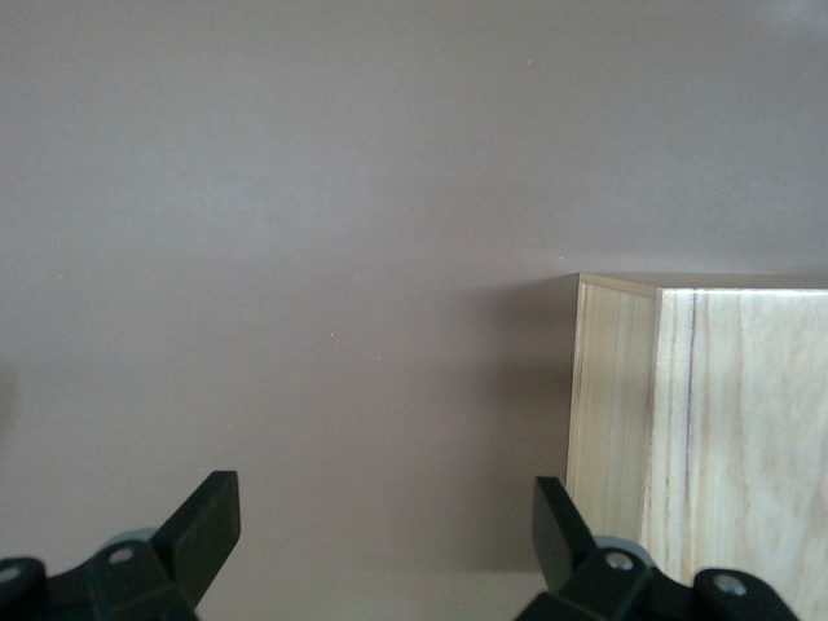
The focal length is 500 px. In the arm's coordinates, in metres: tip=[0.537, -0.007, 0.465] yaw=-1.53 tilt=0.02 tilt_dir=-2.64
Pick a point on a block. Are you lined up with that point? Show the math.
Block: at (700, 430)
Going straight down, the gripper lands at: (407, 327)
Error right in the image: about 0.257 m
Error up in the image: about -0.071 m
Image right, in the arm's axes = (cos(yaw), sin(yaw)) = (cos(-1.53), sin(-1.53)) = (0.041, -0.999)
Image up, in the arm's axes = (-sin(yaw), cos(yaw)) = (0.999, 0.041)
Move = error right * image right + error up * image up = 0.257 * (0.041, -0.999) + (-0.071) * (0.999, 0.041) = (-0.060, -0.260) m
Target = tip + move = (0.537, -0.007) + (-0.060, -0.260) = (0.477, -0.267) m
Distance to move = sqrt((-0.060)^2 + (-0.260)^2) = 0.267 m
Lined up (within 0.02 m)? 0.267 >= 0.02, so no
